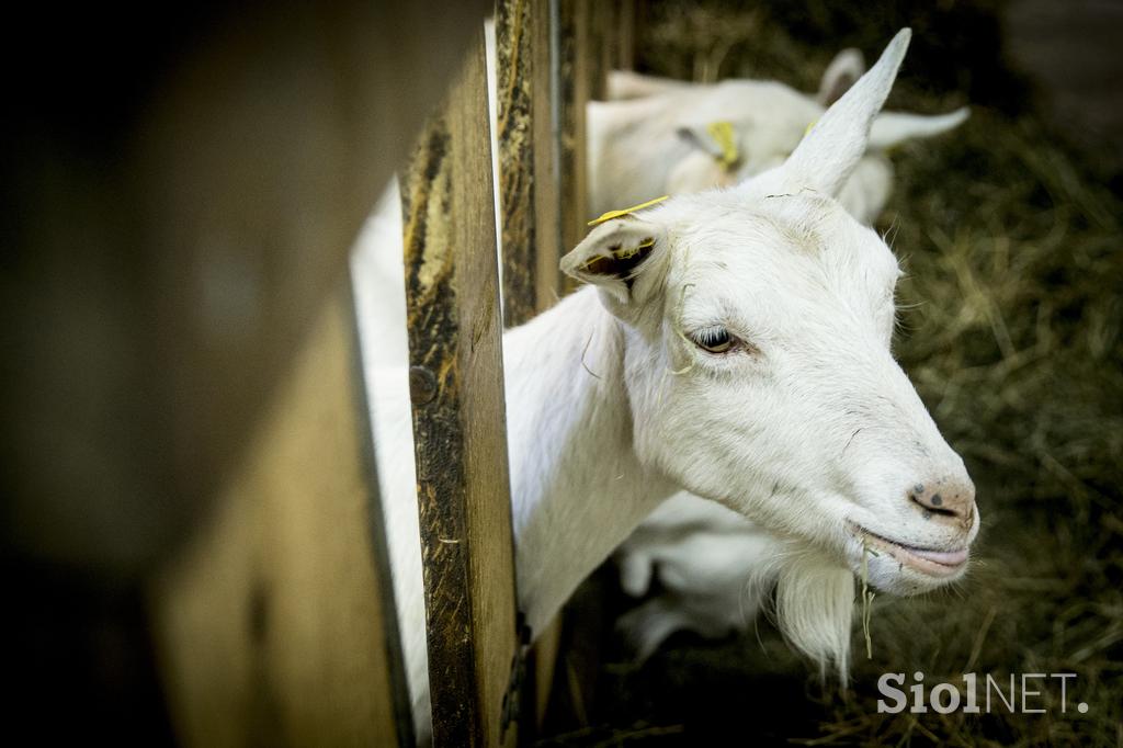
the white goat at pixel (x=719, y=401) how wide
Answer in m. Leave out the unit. 0.345
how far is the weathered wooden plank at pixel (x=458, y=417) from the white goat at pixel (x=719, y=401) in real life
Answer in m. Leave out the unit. 0.192
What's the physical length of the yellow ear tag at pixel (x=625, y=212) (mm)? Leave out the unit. 51
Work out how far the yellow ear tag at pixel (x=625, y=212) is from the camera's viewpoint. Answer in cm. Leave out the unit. 73.2
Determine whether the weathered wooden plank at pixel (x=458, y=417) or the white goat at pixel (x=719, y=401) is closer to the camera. weathered wooden plank
